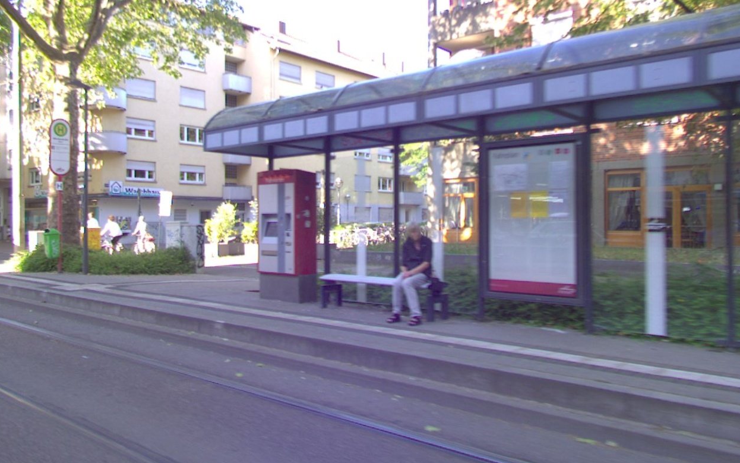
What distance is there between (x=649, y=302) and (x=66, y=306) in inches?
337

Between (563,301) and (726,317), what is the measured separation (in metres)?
1.62

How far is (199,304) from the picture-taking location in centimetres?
898

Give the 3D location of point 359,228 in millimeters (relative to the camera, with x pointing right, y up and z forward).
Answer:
(-170, 48, 8545)

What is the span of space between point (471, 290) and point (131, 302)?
207 inches

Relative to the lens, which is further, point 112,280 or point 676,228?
point 112,280

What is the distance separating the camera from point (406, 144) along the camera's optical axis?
8021 millimetres

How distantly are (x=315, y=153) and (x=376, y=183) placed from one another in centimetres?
4565

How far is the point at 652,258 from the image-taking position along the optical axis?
6166 mm

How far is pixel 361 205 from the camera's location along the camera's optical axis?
8558 millimetres

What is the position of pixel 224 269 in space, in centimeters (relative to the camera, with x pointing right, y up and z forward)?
(-490, -124, 1973)

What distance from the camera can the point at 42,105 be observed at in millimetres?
42099

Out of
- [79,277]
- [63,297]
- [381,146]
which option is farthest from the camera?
[79,277]

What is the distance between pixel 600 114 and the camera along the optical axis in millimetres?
6476

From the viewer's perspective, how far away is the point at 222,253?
24385 mm

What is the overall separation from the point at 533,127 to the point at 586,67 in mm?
1747

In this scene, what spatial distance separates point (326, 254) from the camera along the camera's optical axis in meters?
8.88

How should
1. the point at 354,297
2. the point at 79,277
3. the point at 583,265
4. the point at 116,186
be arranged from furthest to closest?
the point at 116,186
the point at 79,277
the point at 354,297
the point at 583,265

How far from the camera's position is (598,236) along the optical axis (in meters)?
6.60

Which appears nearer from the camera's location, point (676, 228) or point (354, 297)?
point (676, 228)

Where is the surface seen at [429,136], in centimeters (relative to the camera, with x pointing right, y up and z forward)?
(78, 122, 785)

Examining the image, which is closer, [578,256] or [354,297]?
[578,256]

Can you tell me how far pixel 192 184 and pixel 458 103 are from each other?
4303cm
